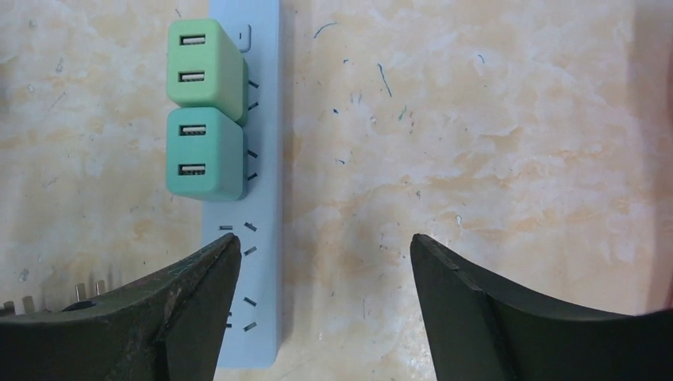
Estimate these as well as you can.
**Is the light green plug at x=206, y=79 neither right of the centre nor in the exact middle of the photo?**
yes

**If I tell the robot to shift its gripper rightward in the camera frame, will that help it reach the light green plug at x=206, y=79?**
no

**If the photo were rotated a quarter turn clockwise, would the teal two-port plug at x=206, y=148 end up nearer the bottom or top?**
top

